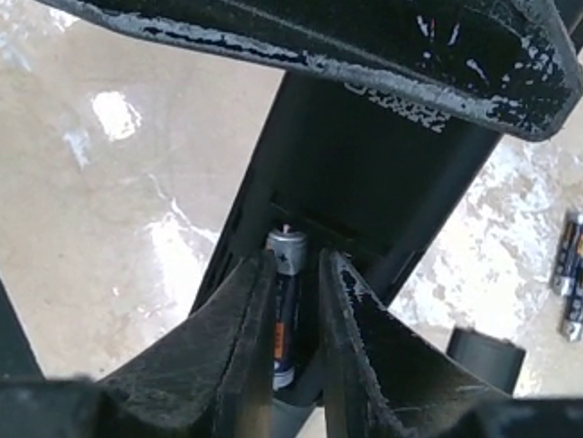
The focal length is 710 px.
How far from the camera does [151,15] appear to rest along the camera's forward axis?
0.10 metres

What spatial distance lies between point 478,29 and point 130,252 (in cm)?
30.6

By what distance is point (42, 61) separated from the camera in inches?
14.74

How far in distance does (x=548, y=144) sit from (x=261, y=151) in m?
0.27

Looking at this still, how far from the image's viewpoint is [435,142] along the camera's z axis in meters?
0.12

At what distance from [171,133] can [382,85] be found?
280 mm

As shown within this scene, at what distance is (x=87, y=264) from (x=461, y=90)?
1.020ft

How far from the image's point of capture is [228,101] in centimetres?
37.0

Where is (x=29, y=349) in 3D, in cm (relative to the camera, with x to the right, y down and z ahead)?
(-14.2, 7.0, 38.8)

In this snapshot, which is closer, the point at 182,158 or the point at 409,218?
the point at 409,218

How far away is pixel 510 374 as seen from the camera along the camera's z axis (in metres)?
0.37

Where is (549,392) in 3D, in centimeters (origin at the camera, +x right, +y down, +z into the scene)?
(13.6, 9.1, 37.2)

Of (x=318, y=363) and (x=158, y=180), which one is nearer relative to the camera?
(x=318, y=363)

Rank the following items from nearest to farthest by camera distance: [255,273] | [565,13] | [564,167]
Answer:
[565,13] < [255,273] < [564,167]

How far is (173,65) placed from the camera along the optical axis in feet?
1.22

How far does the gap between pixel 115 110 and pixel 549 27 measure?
1.008 feet

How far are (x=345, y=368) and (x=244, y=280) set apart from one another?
0.125ft

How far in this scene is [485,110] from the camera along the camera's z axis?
106 millimetres

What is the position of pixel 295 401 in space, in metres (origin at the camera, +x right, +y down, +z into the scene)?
(0.001, 0.042, 0.167)

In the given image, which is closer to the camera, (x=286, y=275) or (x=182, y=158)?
(x=286, y=275)

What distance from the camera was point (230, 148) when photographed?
0.37 metres

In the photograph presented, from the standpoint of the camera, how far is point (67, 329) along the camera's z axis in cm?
38.5

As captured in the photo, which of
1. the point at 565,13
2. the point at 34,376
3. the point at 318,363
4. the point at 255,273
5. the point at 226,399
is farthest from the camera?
the point at 34,376
